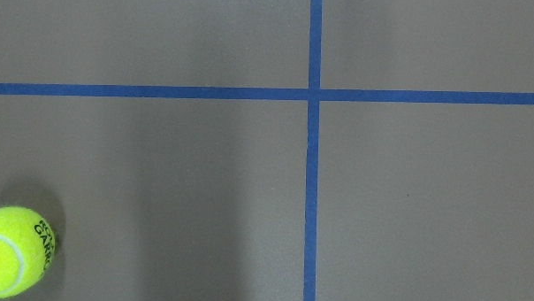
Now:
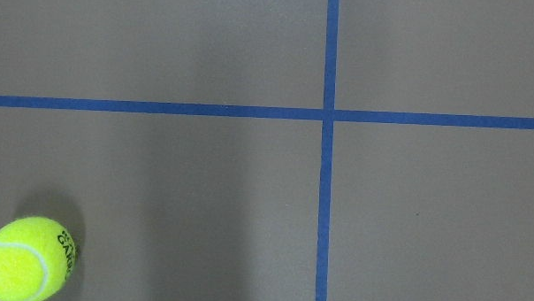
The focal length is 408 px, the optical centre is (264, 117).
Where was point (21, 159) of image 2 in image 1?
out of view
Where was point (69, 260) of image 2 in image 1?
[47, 251]
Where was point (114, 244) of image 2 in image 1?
[96, 233]
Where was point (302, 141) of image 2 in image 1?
[288, 122]
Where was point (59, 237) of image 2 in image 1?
[36, 227]
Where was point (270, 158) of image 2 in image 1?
[254, 140]
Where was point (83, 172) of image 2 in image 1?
[61, 159]
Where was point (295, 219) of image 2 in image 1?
[282, 203]
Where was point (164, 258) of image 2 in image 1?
[147, 246]
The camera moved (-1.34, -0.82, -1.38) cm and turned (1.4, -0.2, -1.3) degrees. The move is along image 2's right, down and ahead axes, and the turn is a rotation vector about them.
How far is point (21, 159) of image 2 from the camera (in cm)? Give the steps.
Same point in image 1: out of view, so can't triangulate
Depth by eye: about 37.8 cm
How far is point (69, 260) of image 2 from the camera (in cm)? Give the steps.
Same point in image 1: (47, 251)
Lens distortion: small
Corrected for the turn = (47, 251) rotated by (-1.4, 0.2, 1.3) degrees = (44, 257)
Parallax in x = 44 - 69 = -25 px
Pixels from centre = 44 - 264 = -220 px
Depth = (focal length * move right - pixels from centre * move ahead) / parallax = (408 * (-1.34) - (-220) * (-1.38)) / (-25) = (-546.72 - 303.6) / (-25) = -850.32 / (-25) = 34.0 cm
